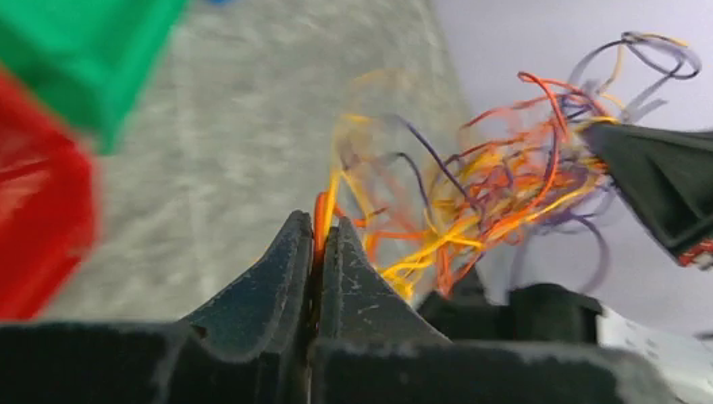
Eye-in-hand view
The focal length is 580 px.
Distance from camera to the spot at pixel (170, 257) minus distance to the spot at pixel (557, 396): what is it? (Unit: mm) Roughly is fine. Leave out the unit.
=> 324
Distance from camera to the spot at pixel (303, 166) minus distance to the spot at pixel (47, 153): what is it? (Unit: mm) Roughly is fine. Leave out the unit.
=> 240
Work out how far the spot at pixel (170, 257) is from the spot at pixel (47, 153). (Unit: mm) Roughly is fine. Leave out the unit.
=> 138
What's the camera's distance to the spot at pixel (199, 134)? (Unit: mm) Roughly is fine. Leave out the unit.
=> 388
How far is the spot at pixel (199, 134) away from the spot at pixel (303, 166)? (Unit: mm) Roughly is fine. Leave out the unit.
=> 104
